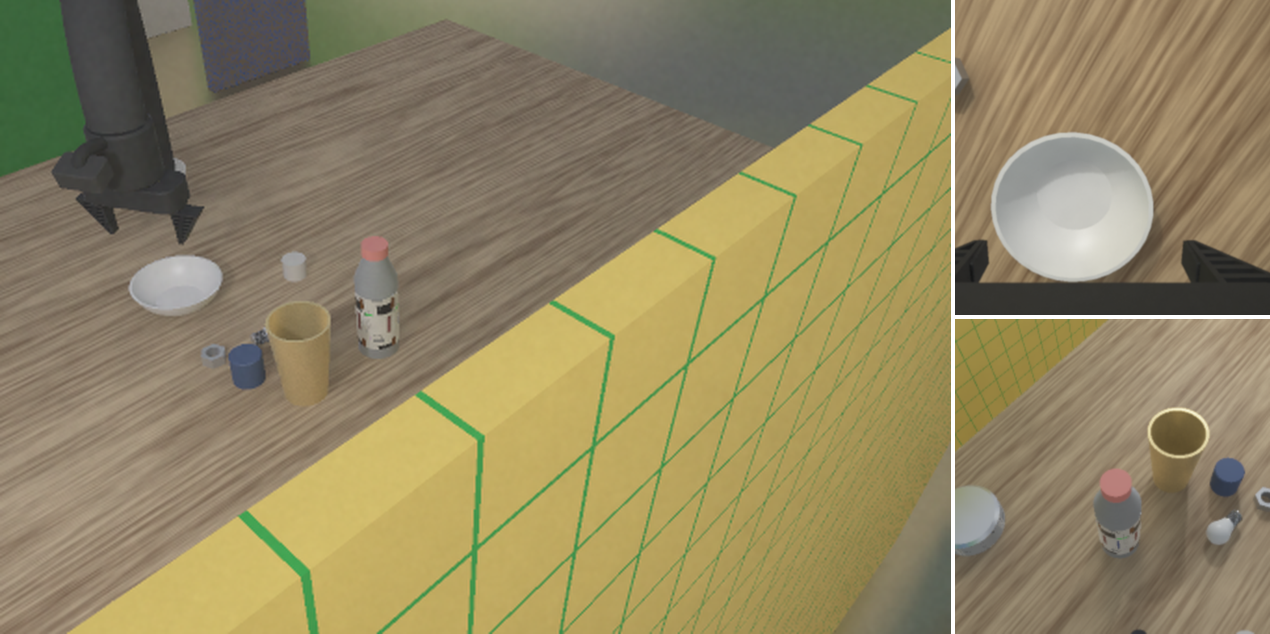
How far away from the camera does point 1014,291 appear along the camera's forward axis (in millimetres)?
66

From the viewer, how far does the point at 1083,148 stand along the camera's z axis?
21.6 cm

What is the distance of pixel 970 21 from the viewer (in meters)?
0.20

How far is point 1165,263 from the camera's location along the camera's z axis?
0.26m

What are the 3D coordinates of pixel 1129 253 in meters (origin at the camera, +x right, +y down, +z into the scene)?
(0.011, 0.069, 0.219)

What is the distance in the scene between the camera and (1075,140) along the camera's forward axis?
204 millimetres

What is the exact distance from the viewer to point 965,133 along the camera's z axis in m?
0.22

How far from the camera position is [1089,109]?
222 millimetres

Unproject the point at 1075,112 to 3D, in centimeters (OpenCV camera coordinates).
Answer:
(-2.8, -3.4, 22.1)

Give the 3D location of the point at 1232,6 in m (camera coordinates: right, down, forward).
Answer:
(0.080, -0.101, 0.210)

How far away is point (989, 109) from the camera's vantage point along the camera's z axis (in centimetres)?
21.7

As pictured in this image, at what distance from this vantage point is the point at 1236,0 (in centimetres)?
20.9
